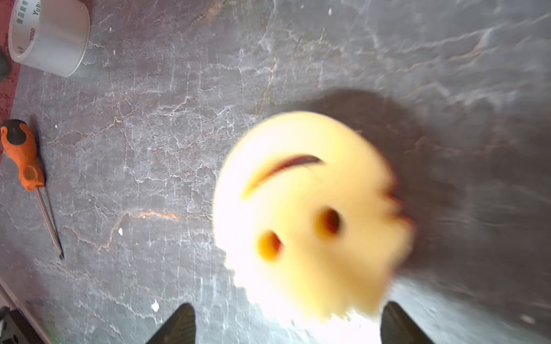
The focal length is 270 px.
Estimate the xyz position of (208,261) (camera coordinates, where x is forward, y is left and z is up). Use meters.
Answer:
(0.212, 0.052, -0.066)

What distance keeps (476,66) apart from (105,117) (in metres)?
0.331

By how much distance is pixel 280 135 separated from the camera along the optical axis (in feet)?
0.473

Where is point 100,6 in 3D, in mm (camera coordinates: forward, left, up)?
(318, 206, 183)

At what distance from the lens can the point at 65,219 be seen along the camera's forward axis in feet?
1.064

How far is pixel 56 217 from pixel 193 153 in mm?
234

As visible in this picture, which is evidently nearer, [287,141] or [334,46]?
[287,141]

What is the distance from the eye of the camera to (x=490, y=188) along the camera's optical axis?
12.7 centimetres

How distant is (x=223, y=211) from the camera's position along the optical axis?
159mm

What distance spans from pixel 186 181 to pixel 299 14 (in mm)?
151

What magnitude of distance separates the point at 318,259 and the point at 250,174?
0.056 meters

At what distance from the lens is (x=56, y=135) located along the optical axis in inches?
13.79

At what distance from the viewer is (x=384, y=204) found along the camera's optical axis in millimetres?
117

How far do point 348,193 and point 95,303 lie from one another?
0.295 m

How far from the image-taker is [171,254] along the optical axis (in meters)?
0.232

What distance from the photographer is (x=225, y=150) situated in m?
0.211

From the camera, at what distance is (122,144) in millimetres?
279

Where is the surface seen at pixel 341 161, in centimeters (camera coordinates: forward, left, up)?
(12.7, -3.2, 0.5)

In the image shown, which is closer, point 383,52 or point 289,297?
point 289,297

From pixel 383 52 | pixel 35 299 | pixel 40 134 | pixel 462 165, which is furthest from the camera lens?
pixel 40 134

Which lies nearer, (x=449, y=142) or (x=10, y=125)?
(x=449, y=142)

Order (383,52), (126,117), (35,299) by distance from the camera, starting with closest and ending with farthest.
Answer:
(383,52)
(126,117)
(35,299)

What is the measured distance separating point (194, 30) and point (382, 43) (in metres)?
0.165
